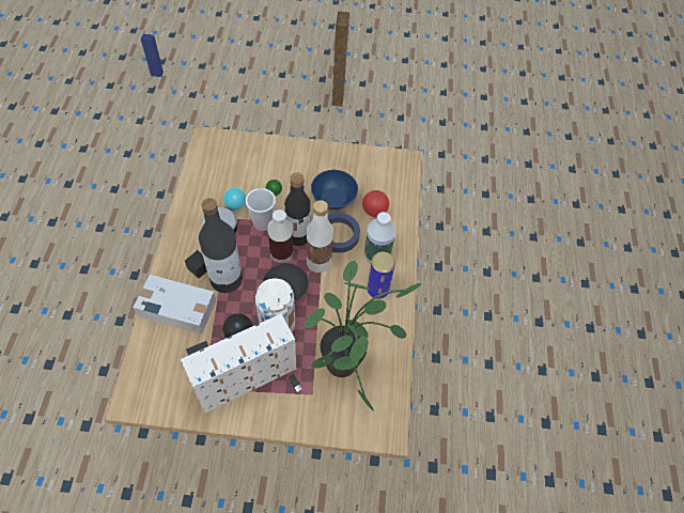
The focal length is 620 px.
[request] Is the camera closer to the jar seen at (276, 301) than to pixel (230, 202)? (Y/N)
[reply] Y
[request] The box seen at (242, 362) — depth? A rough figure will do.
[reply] ~1.2m
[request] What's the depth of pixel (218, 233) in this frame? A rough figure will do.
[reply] ~1.3m
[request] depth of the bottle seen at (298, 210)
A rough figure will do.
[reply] ~1.4m
